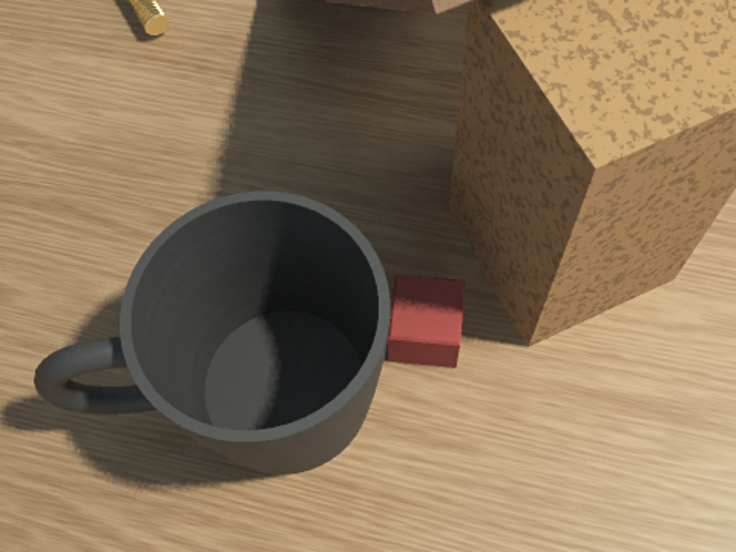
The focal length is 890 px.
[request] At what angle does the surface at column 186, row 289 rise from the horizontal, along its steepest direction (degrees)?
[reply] 85
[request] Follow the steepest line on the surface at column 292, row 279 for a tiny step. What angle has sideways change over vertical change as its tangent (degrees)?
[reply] 7
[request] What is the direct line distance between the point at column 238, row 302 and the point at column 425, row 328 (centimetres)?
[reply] 7.1
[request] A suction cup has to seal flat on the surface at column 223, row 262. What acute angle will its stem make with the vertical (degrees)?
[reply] 84
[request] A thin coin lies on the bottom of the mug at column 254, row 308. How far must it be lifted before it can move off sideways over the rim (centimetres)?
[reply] 7.4
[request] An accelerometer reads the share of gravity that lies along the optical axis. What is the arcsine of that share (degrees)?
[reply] 65
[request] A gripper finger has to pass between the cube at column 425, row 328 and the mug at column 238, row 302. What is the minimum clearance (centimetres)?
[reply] 0.5
